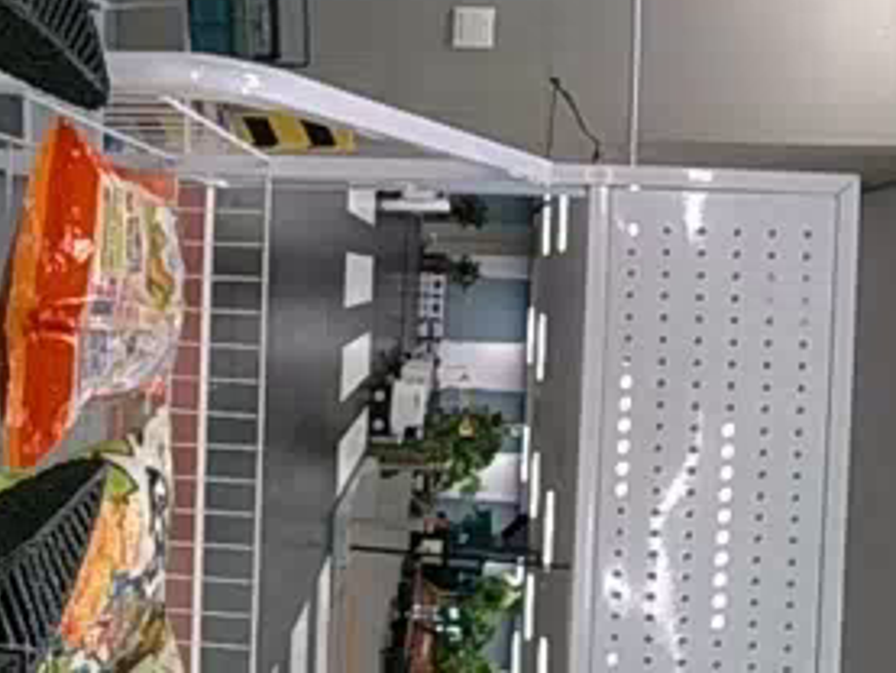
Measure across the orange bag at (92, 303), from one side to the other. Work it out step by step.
Real size ≈ 13.7 cm
Opposite edges: (60, 442), (123, 171)
Apparent size = √((123 - 60)² + (442 - 171)²) = 278 px
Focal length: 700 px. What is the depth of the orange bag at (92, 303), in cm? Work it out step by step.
Depth = focal length × real size / apparent size = 700 × 13.7 / 278 = 34.5 cm
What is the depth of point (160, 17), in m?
2.062
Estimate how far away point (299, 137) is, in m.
2.228
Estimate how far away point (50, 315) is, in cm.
32.6
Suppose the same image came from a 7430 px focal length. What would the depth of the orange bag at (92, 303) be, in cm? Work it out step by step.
Depth = focal length × real size / apparent size = 7430 × 13.7 / 278 = 366.2 cm
